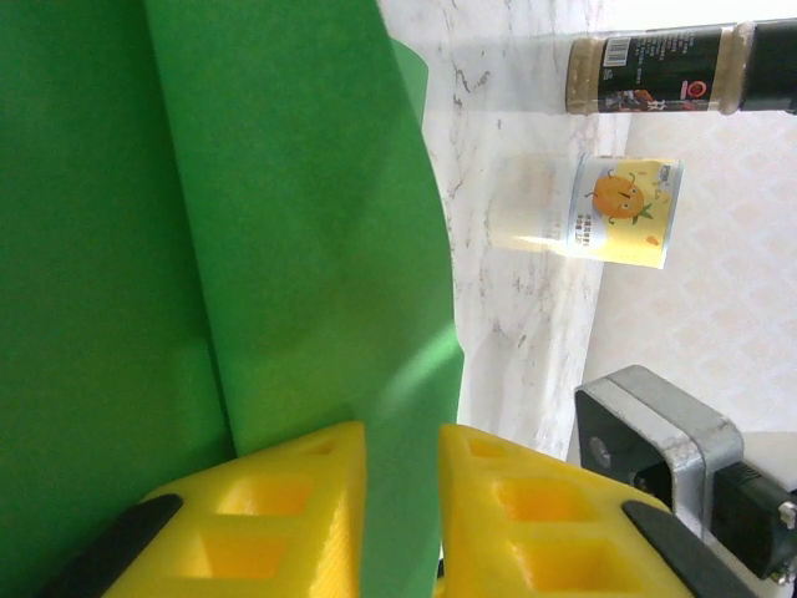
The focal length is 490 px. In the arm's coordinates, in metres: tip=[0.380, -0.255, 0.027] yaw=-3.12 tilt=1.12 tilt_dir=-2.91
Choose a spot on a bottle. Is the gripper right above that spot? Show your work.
Bottle: pixel (726, 69)
Where the gripper would land: (377, 441)
Error right in the picture ≈ 0.210 m
Error up in the picture ≈ 0.086 m
Picture right, in the arm's axes = (cos(yaw), sin(yaw)) = (cos(-3.12), sin(-3.12)) = (-1.000, -0.022)
Picture up, in the arm's axes = (-sin(yaw), cos(yaw)) = (0.022, -1.000)
Move = error right × picture right + error up × picture up = 0.210 × (-1.000, -0.022) + 0.086 × (0.022, -1.000) = (-0.208, -0.091) m
New position = tip + move = (0.380, -0.255) + (-0.208, -0.091) = (0.172, -0.346) m
Distance to move = √((-0.208)² + (-0.091)²) = 0.227 m
Lined up (within 0.02 m)? 0.227 ≥ 0.02, so no
